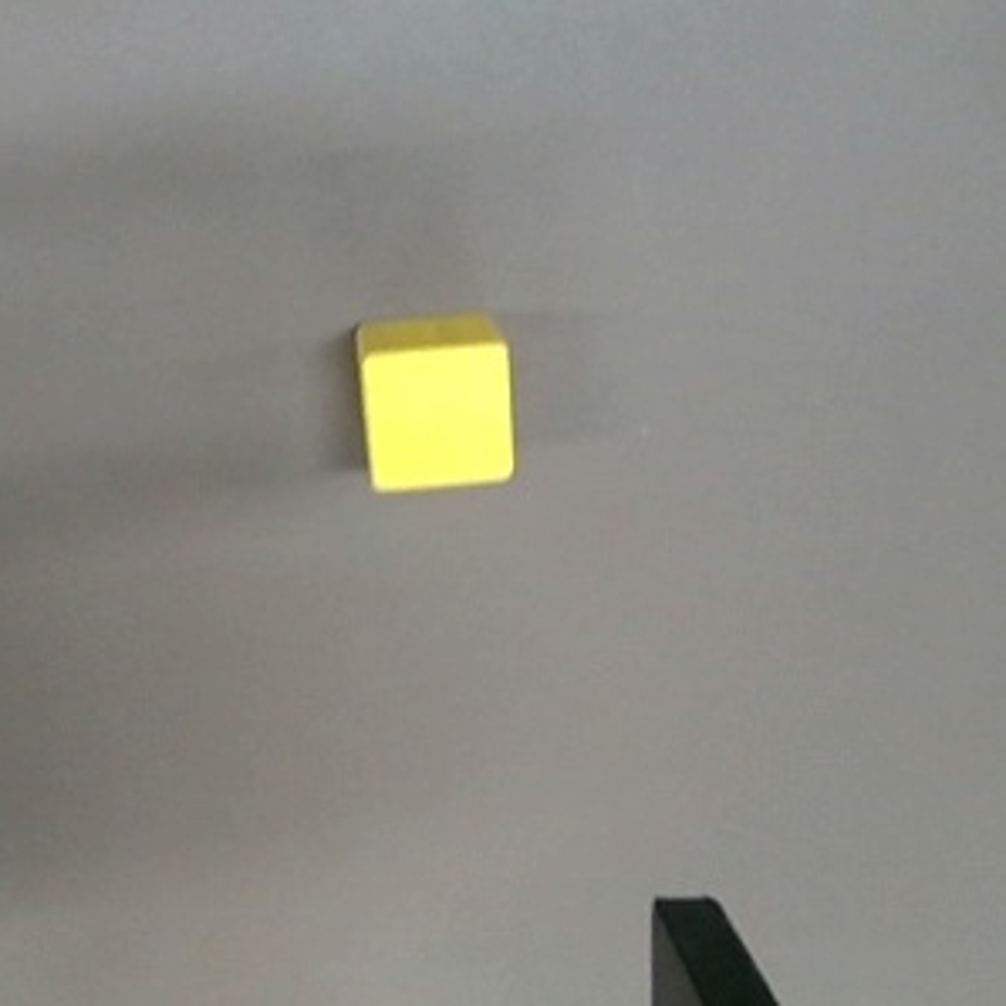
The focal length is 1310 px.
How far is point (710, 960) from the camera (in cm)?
13.2
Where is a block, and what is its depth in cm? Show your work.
Pixel: (433, 369)
Endpoints: (367, 408), (512, 396)
Span in pixels = sqrt((512 - 367)^2 + (408 - 396)^2) = 145 px
Real span: about 4.9 cm
Depth = focal length * real span / span in pixels = 1310 * 4.9 / 145 = 44.3 cm
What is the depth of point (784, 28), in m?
0.459
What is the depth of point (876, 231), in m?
0.484
